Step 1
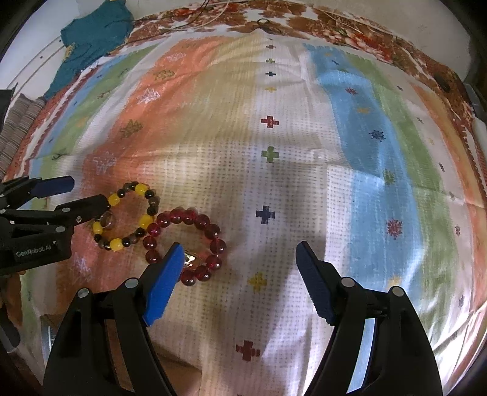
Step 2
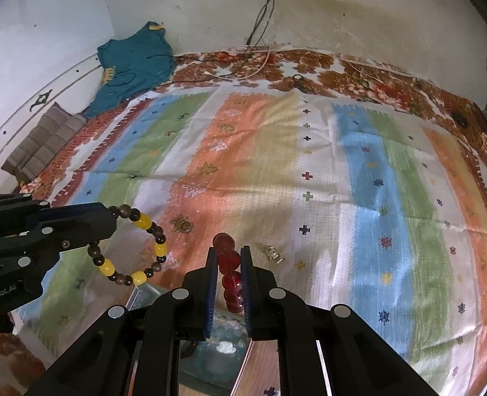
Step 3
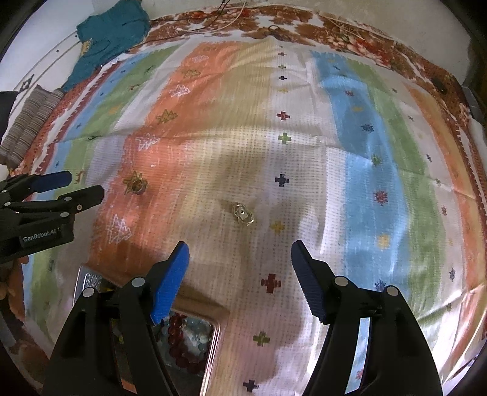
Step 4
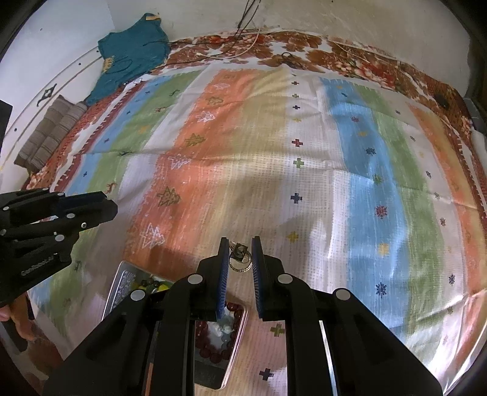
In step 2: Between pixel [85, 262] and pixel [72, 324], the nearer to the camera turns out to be pixel [72, 324].
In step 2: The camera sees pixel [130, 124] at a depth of 56.3 centimetres.
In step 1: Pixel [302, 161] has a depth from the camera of 16.7 centimetres.
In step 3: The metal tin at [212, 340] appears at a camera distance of 9.9 centimetres.
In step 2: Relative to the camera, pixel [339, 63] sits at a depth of 65.4 centimetres.
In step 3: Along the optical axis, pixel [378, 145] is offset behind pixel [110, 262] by 4.8 centimetres.
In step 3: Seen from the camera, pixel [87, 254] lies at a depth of 17.4 centimetres.
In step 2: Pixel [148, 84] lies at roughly 72.0 centimetres from the camera.
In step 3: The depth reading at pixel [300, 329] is 14.0 centimetres.
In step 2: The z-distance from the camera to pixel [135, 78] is 70.4 centimetres.
